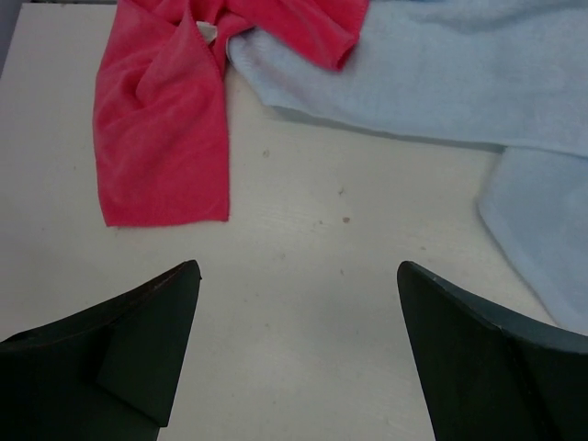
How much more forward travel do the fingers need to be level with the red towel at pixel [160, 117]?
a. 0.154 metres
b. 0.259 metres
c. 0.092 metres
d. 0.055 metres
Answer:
b.
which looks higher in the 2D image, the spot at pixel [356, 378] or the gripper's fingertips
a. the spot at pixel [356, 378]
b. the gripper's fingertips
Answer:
b.
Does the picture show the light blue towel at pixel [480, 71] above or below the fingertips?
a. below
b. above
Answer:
b.
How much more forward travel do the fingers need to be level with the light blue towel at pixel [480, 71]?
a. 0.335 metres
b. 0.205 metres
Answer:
b.
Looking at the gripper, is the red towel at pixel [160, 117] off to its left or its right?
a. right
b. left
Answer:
b.
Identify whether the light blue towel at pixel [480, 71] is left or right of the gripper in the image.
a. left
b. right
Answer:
b.
